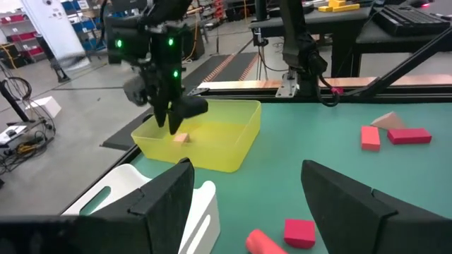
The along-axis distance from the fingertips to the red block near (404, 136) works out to 0.30m.
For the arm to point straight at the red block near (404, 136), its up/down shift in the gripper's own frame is 0.10m down.
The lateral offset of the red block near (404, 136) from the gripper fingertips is 0.32m right.
